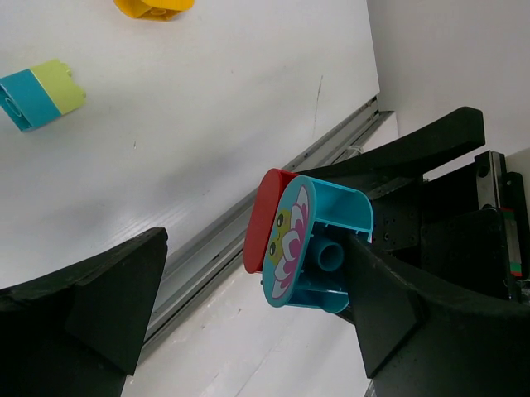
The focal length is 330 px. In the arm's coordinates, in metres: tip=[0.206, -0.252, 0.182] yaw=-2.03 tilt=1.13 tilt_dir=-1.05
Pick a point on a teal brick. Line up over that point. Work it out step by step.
Teal brick: at (327, 240)
Going straight down, the gripper lands at: (95, 216)
Offset right in the picture ≈ 0.014 m
Offset up in the picture ≈ 0.000 m
Picture right, in the arm's axes = (cos(yaw), sin(yaw)) = (cos(-2.03), sin(-2.03)) = (-0.443, -0.896)
Picture up, in the arm's axes = (-sin(yaw), cos(yaw)) = (0.896, -0.443)
Move = offset right × picture right + offset up × picture up = 0.014 × (-0.443, -0.896) + 0.000 × (0.896, -0.443) = (-0.006, -0.013) m
Target = tip + move = (0.206, -0.252) + (-0.006, -0.013) = (0.200, -0.265) m
Distance to move = √((-0.006)² + (-0.013)²) = 0.014 m
Lined up before moving (within 0.02 m)? 0.014 < 0.02, so yes
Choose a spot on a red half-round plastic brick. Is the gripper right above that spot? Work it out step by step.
Red half-round plastic brick: at (261, 219)
Going straight down, the gripper lands at: (95, 216)
Offset right in the picture ≈ 0.038 m
Offset up in the picture ≈ 0.004 m
Picture right, in the arm's axes = (cos(yaw), sin(yaw)) = (cos(-2.03), sin(-2.03)) = (-0.443, -0.896)
Picture up, in the arm's axes = (-sin(yaw), cos(yaw)) = (0.896, -0.443)
Move = offset right × picture right + offset up × picture up = 0.038 × (-0.443, -0.896) + 0.004 × (0.896, -0.443) = (-0.013, -0.036) m
Target = tip + move = (0.206, -0.252) + (-0.013, -0.036) = (0.193, -0.288) m
Distance to move = √((-0.013)² + (-0.036)²) = 0.038 m
Lined up (within 0.02 m)? 0.038 ≥ 0.02, so no
